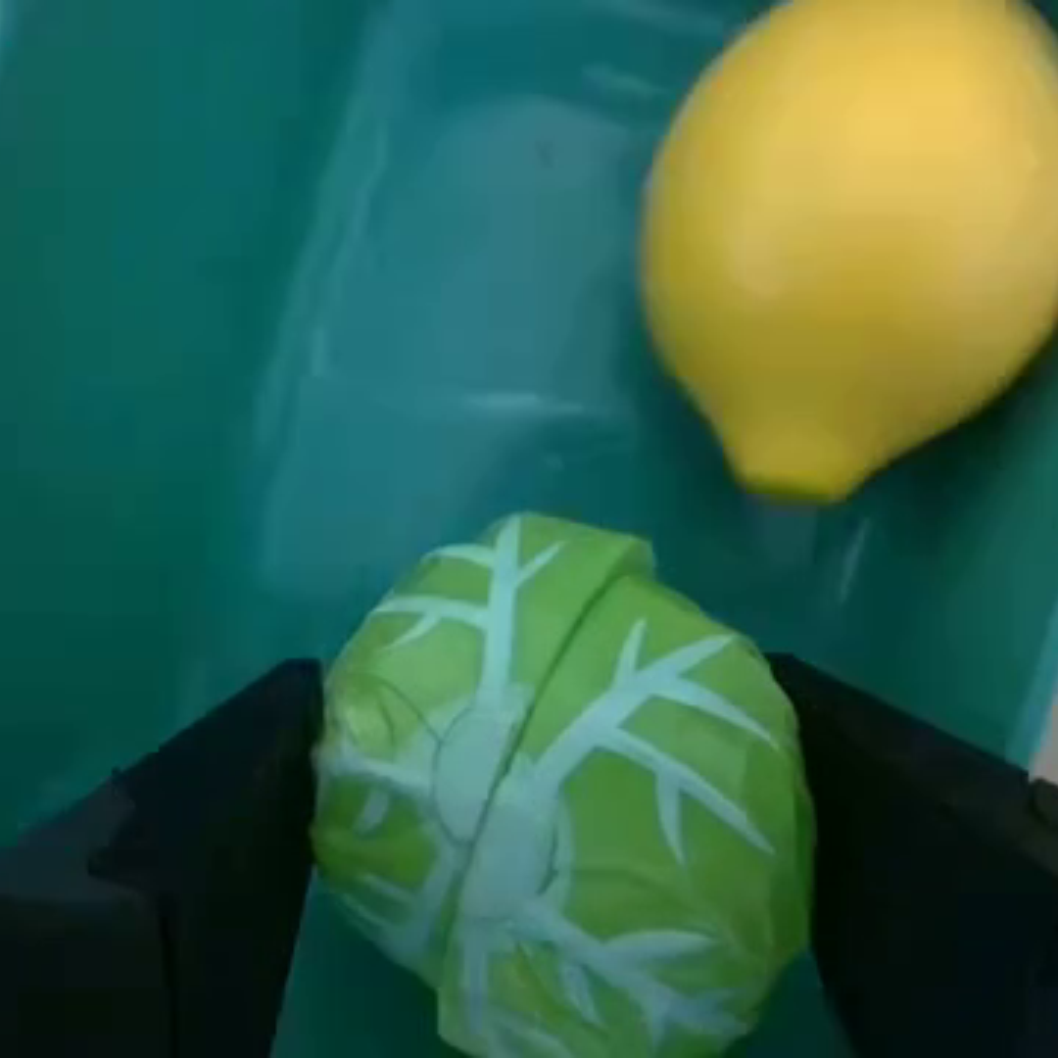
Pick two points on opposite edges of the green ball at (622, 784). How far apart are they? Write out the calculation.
Actual size ≈ 4.2 cm
Edge pixels: (321, 784), (803, 784)
Size in pixels = 803 - 321 = 482 px
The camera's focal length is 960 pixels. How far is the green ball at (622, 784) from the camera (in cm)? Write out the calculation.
Distance from the camera = focal length × actual size / size in pixels = 960 × 4.2 / 482 = 8.4 cm
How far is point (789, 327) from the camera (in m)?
0.09
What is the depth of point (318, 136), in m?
0.14
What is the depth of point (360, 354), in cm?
14.5
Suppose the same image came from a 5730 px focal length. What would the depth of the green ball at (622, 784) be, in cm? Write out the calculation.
Distance from the camera = focal length × actual size / size in pixels = 5730 × 4.2 / 482 = 49.9 cm
